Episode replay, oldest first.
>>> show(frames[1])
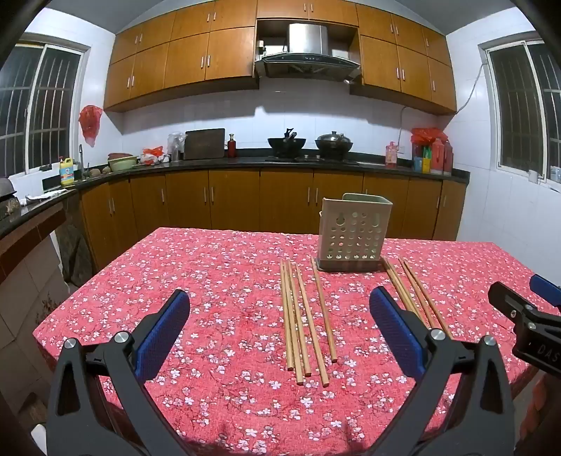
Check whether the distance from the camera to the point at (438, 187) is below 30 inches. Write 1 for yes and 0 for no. 0
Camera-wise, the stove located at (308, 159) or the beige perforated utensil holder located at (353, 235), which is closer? The beige perforated utensil holder.
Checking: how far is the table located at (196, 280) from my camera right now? 14.4 inches.
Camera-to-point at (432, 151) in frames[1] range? 63.9 inches.
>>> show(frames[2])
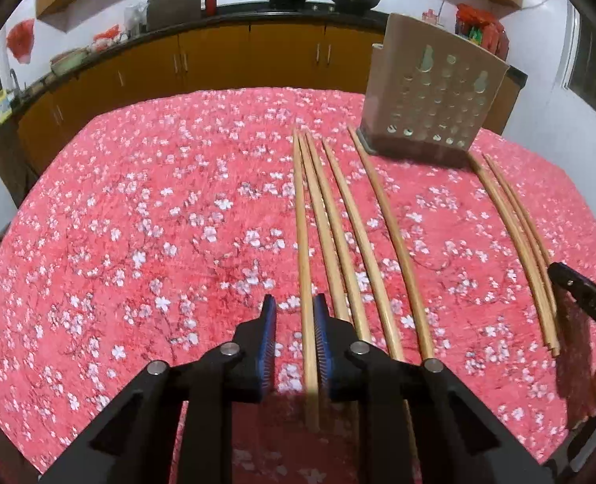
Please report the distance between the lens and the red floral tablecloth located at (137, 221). 6.3 inches.
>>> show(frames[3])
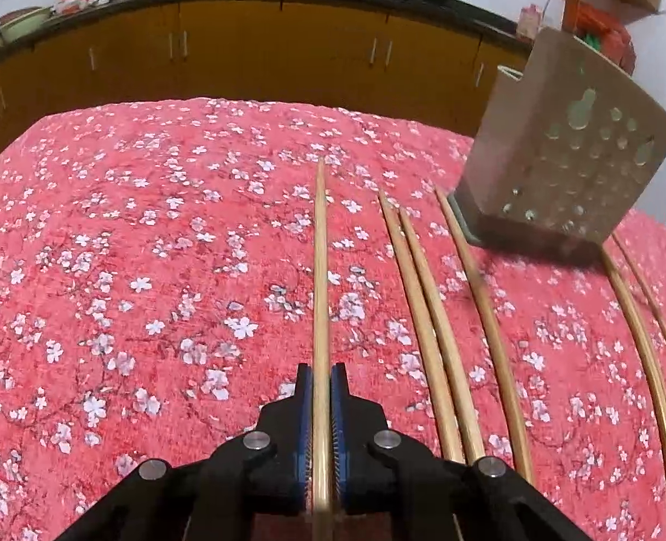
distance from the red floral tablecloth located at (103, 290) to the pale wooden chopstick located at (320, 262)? 4.4 inches.
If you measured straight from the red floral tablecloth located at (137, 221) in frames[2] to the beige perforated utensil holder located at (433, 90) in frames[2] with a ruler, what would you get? 10.7 inches.
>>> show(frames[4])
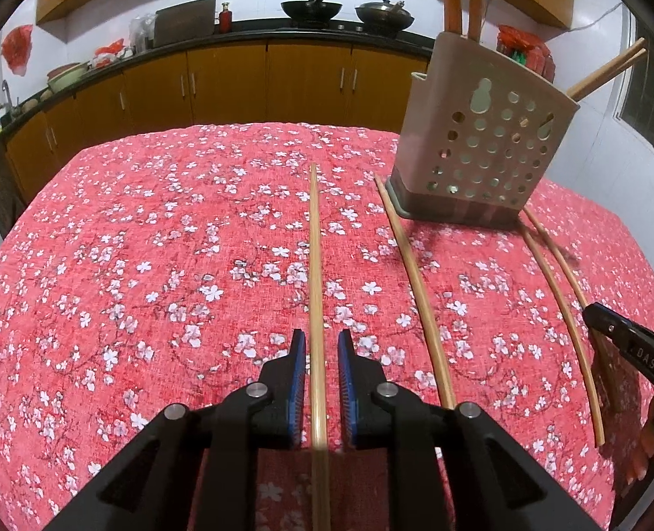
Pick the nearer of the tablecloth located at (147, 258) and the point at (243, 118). The tablecloth located at (147, 258).
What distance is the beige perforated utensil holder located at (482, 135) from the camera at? 5.8 inches.
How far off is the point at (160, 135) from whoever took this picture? 11.1 inches.
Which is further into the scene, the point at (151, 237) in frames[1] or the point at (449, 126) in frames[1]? The point at (449, 126) in frames[1].
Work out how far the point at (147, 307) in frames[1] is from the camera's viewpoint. 10.9 inches.
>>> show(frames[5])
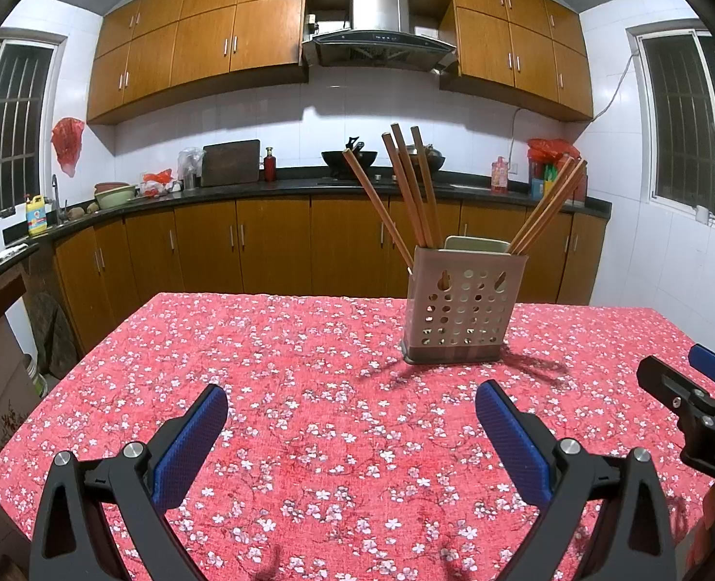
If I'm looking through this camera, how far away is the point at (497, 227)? 58.2 inches.
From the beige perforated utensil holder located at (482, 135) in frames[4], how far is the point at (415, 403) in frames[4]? 6.7 inches.
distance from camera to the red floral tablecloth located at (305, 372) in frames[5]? 13.0 inches.
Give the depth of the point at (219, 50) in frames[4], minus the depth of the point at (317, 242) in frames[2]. 27.3 inches.
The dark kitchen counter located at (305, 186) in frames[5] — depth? 56.5 inches.
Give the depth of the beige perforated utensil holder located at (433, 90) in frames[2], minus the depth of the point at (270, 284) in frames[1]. -8.2 inches.
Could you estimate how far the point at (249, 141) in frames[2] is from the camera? 8.9 inches.
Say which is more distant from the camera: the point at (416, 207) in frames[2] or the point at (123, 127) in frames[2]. The point at (123, 127) in frames[2].
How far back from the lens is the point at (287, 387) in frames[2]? 4.1 inches.
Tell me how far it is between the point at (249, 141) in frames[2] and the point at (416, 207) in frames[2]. 6.6 inches.
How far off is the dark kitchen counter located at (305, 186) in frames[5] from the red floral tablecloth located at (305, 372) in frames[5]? 50.6 inches.
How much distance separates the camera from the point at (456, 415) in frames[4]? 2.4 inches.
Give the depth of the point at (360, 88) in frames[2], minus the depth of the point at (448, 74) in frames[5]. -13.0 inches.
